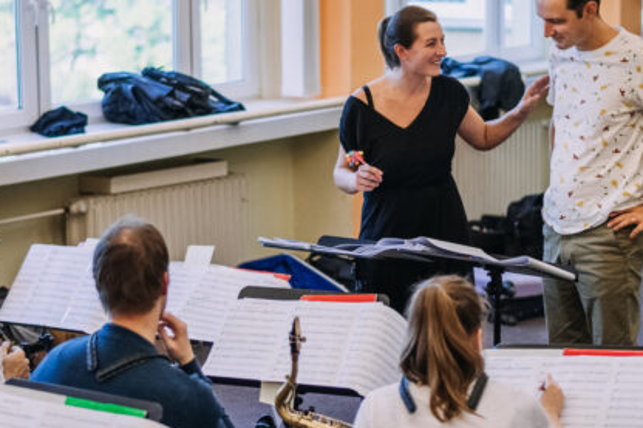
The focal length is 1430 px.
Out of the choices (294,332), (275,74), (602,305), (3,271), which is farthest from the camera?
(275,74)

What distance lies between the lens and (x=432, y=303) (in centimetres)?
275

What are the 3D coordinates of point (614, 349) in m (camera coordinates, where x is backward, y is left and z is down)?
(-3.22, -0.66, 0.31)

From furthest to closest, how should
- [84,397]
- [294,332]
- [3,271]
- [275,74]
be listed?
1. [275,74]
2. [3,271]
3. [294,332]
4. [84,397]

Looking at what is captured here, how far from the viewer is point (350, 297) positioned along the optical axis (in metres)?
3.54

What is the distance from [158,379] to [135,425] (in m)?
0.34

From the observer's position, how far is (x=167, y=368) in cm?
291

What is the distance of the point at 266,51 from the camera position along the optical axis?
7246 mm

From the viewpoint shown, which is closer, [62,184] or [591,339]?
[591,339]

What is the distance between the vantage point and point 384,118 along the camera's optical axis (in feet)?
15.0

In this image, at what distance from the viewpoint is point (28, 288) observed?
4192 millimetres

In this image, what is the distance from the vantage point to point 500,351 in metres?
3.29

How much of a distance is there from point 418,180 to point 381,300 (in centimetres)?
107

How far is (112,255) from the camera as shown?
2959 mm

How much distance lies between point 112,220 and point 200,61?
1.10 meters

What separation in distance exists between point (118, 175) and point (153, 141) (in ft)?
0.85

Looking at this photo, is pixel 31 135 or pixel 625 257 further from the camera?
pixel 31 135

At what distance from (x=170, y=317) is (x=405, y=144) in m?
1.50

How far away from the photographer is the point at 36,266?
167 inches

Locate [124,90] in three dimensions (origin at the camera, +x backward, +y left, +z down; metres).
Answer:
(-6.27, 0.87, -0.54)

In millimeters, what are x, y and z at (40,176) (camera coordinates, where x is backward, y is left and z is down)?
(-5640, 1112, -147)

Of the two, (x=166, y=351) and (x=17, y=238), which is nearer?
(x=166, y=351)

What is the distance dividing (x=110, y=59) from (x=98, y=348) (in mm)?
3741
